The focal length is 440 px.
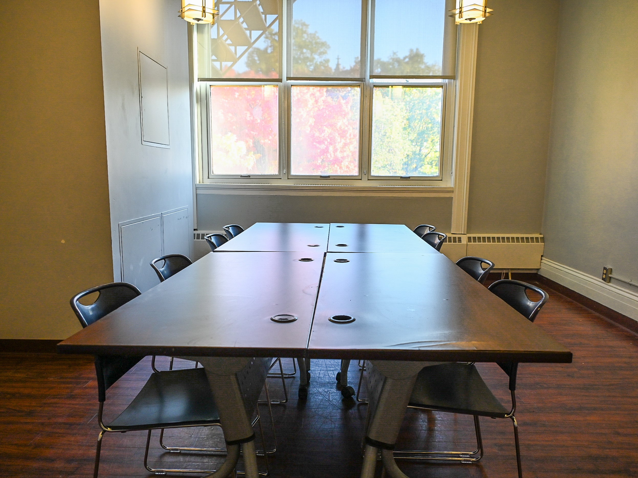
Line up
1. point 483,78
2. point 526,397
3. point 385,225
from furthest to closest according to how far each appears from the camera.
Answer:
1. point 483,78
2. point 385,225
3. point 526,397

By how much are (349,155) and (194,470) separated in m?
4.54

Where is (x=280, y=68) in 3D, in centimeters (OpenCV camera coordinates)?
(-49, -219, 571)

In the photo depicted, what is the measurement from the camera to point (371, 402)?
1856mm

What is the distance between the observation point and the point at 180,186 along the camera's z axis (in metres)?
5.18

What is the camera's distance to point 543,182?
5.77 meters

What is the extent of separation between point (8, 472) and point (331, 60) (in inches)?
206

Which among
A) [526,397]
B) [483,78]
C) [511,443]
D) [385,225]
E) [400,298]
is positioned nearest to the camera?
[400,298]

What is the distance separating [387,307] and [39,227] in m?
2.85

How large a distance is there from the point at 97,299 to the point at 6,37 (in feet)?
7.94

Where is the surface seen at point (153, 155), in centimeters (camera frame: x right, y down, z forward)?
(-159, -80, 426)

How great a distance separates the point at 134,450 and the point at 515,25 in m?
6.00

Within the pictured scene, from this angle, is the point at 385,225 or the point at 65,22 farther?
the point at 385,225

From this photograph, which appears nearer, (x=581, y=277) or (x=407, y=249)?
(x=407, y=249)

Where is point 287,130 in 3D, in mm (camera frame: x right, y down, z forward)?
(-421, -1427, 5851)

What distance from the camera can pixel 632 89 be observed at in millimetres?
4107

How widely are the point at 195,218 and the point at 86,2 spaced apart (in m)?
3.05

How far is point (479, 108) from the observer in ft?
18.6

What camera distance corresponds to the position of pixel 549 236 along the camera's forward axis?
565 cm

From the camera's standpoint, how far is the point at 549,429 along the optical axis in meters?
2.41

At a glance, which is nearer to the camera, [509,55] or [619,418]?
[619,418]

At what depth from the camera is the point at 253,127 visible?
232 inches

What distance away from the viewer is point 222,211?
587cm
